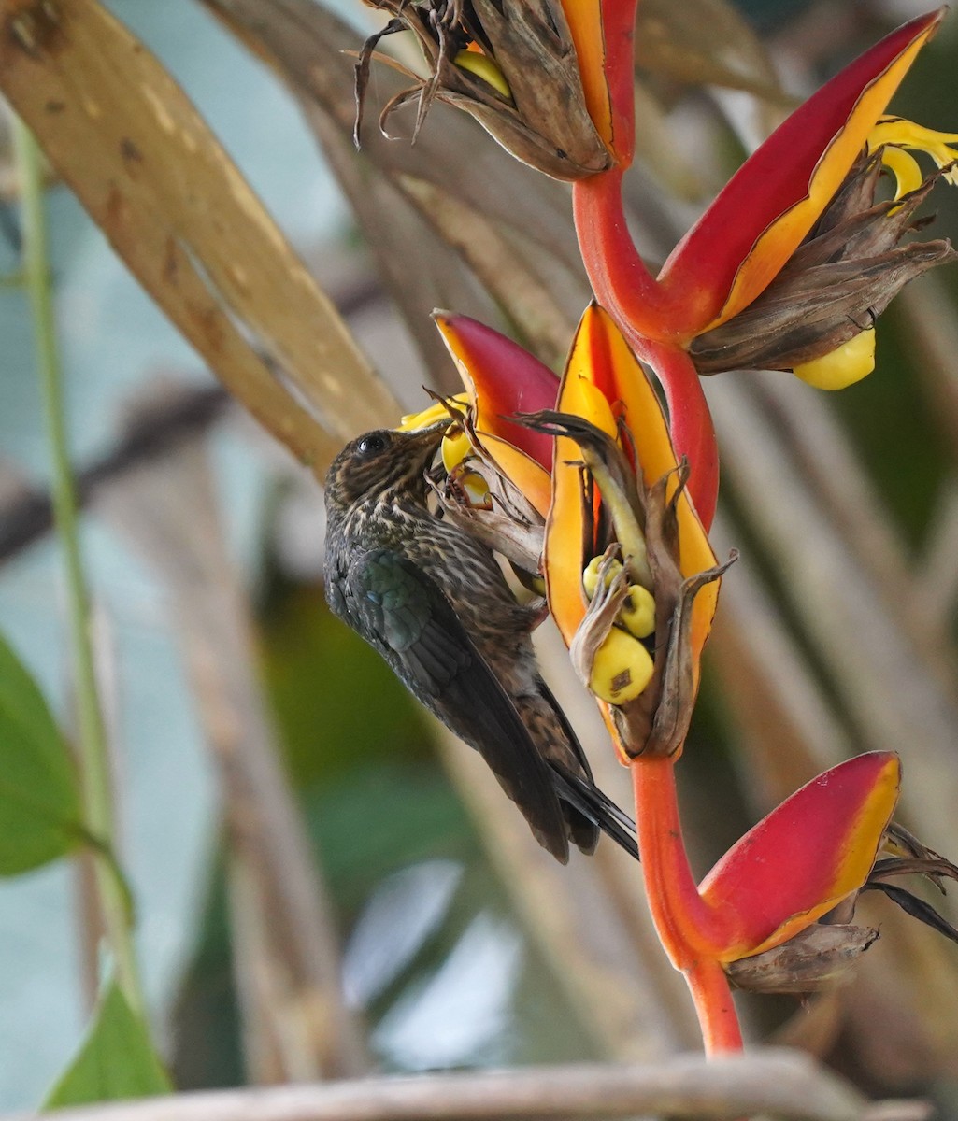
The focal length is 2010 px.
The distance from the camera to the red bract at x=730, y=226 is 39.6 centimetres.
The z-distance from the camera to the yellow-tipped red bract at x=609, y=408 is 37.7 centimetres.
Measured from the camera, the orange flower stem at x=646, y=330 is 39.9 centimetres away.
The direct distance between the orange flower stem at x=646, y=330 and the red bract at x=730, y=226 works out to 2.6 centimetres.
The spot at x=833, y=789 lies at roughly 38.0 centimetres from the camera.
